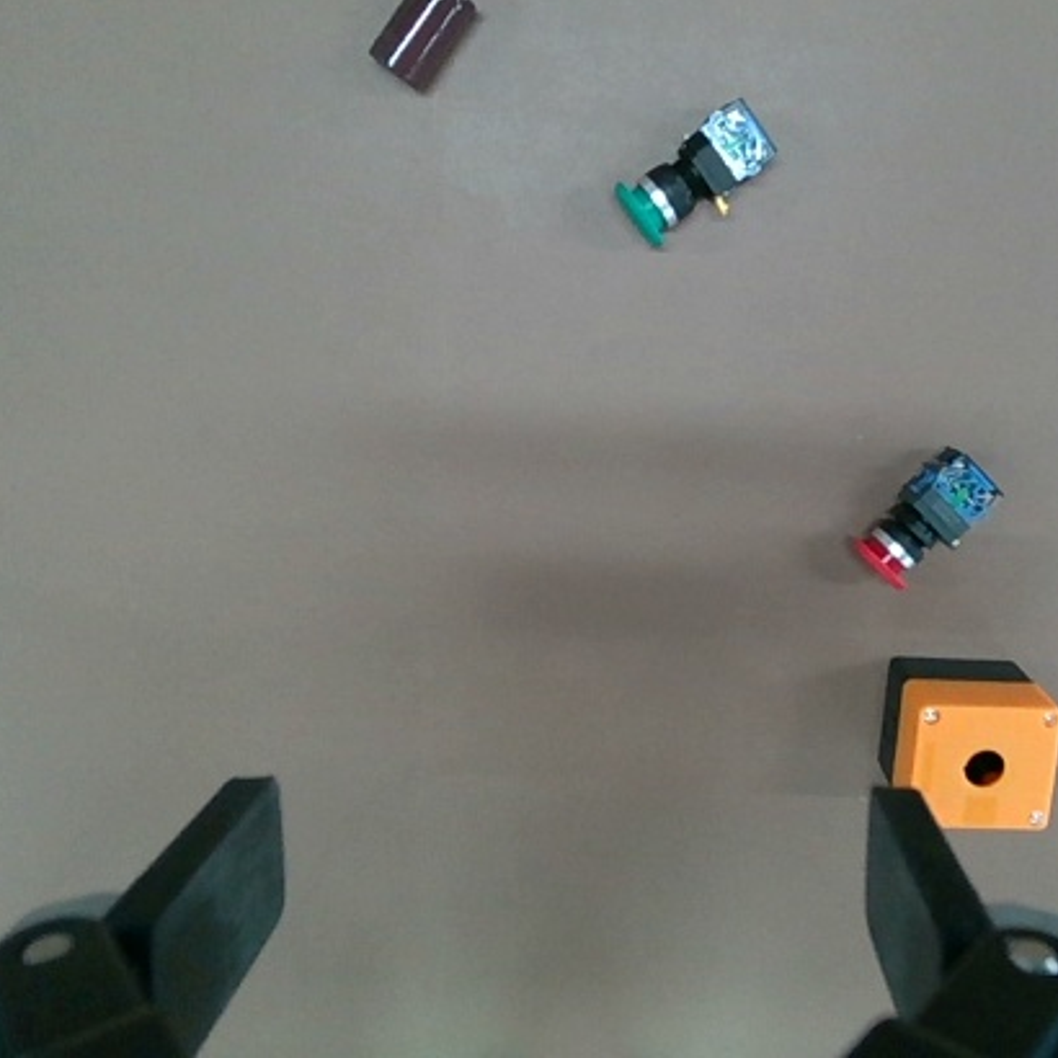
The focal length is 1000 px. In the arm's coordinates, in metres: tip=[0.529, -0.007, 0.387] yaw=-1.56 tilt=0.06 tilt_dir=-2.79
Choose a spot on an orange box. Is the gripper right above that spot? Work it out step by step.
Orange box: pixel (971, 734)
Spot straight below the gripper: (608, 433)
Gap right in the image: about 0.188 m
Gap up in the image: about -0.153 m
Image right, in the arm's axes = (cos(yaw), sin(yaw)) = (cos(-1.56), sin(-1.56)) = (0.011, -1.000)
Image up, in the arm's axes = (-sin(yaw), cos(yaw)) = (1.000, 0.011)
Move = gap right * image right + gap up * image up = 0.188 * (0.011, -1.000) + (-0.153) * (1.000, 0.011) = (-0.151, -0.190) m
New position = tip + move = (0.529, -0.007) + (-0.151, -0.190) = (0.378, -0.197) m
Distance to move = sqrt((-0.151)^2 + (-0.190)^2) = 0.243 m
Lined up (within 0.02 m)? 0.243 >= 0.02, so no
